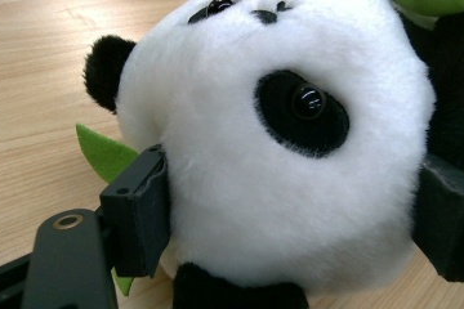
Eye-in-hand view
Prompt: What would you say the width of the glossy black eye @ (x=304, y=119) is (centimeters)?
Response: 1.7cm.

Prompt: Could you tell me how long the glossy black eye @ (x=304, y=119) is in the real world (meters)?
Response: 0.026m.

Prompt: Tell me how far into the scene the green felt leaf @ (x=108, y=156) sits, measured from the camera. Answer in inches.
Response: 4.6in.

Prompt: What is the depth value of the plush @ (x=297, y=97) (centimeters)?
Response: 7.1cm.

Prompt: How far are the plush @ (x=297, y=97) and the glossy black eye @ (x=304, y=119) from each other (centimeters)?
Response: 0.6cm.

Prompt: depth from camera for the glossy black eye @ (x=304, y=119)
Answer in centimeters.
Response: 7.2cm.

